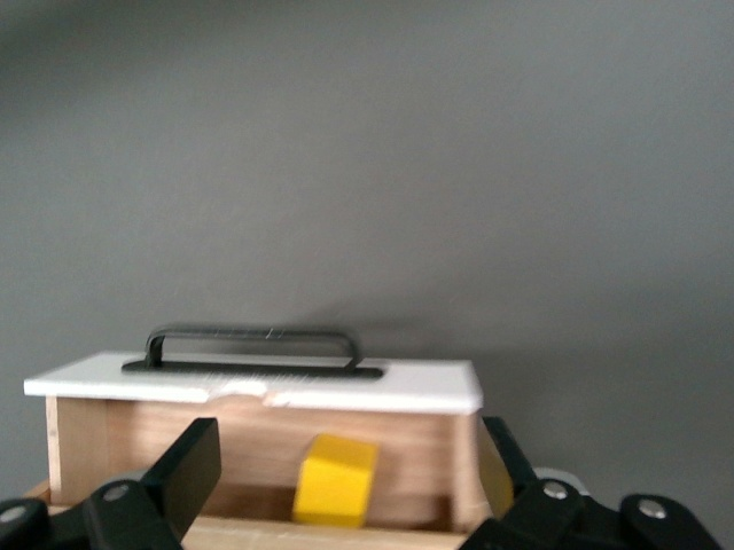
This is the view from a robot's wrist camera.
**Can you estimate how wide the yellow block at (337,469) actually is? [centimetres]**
around 5.3 centimetres

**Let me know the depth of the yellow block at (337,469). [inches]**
around 13.0 inches

